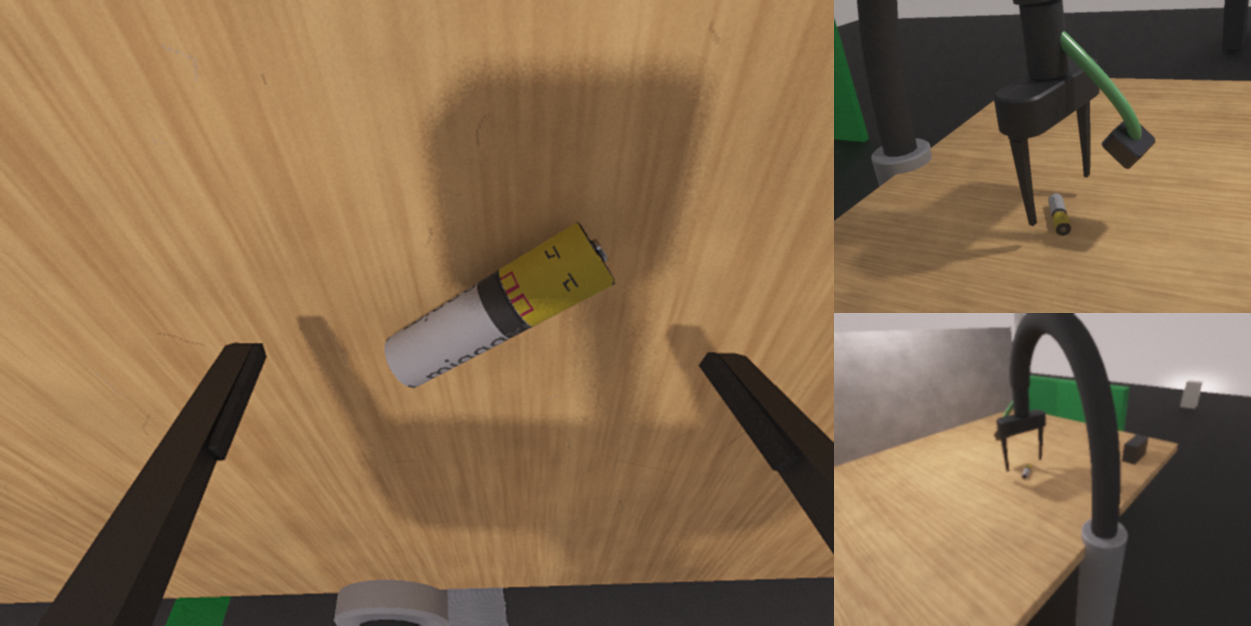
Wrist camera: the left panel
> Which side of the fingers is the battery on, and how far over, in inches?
right: 0.2 inches
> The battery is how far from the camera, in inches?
4.0 inches
